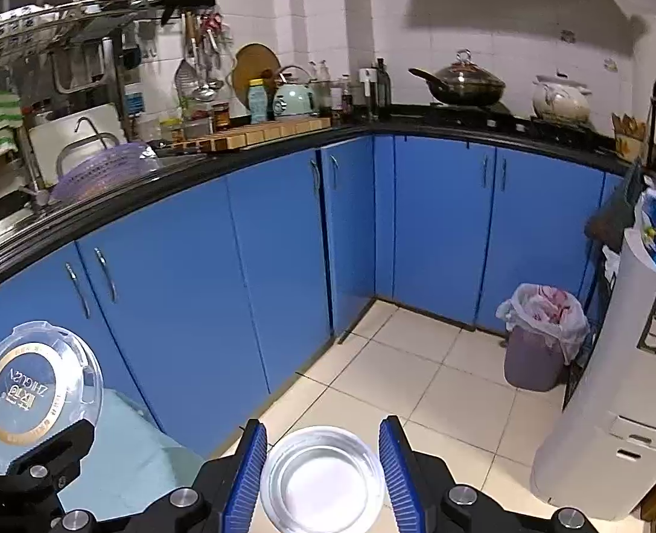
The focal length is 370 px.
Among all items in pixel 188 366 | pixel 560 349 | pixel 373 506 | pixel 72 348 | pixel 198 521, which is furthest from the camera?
pixel 560 349

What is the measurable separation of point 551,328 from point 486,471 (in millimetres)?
458

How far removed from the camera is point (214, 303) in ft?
2.744

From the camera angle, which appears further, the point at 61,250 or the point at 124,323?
the point at 124,323

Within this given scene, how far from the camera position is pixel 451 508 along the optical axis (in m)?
0.065

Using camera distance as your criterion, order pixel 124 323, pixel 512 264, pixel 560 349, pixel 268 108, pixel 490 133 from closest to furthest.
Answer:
pixel 124 323 → pixel 560 349 → pixel 490 133 → pixel 512 264 → pixel 268 108

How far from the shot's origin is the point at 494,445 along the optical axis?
90.4cm

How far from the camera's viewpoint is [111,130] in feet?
3.016

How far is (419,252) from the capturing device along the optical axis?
1.395m

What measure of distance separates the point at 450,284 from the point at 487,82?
2.640 feet

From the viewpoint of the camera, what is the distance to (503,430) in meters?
0.949

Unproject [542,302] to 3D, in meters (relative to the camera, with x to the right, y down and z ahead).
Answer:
(0.687, 0.089, 1.044)

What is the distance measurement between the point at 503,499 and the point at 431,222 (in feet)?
3.097

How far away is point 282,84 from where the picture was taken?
141.2cm

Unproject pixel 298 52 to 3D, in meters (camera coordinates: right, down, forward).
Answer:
(-0.128, -0.996, 1.500)

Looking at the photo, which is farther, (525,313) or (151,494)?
(525,313)

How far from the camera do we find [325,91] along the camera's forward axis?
1.476 metres

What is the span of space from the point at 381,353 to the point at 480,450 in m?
0.519

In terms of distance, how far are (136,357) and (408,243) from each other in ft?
3.457

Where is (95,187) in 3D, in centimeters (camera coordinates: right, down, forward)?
(-50.6, -19.7, 69.5)

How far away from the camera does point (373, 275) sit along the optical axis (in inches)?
60.52

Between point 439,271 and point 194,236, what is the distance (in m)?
0.947

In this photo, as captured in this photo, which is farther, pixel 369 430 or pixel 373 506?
pixel 369 430
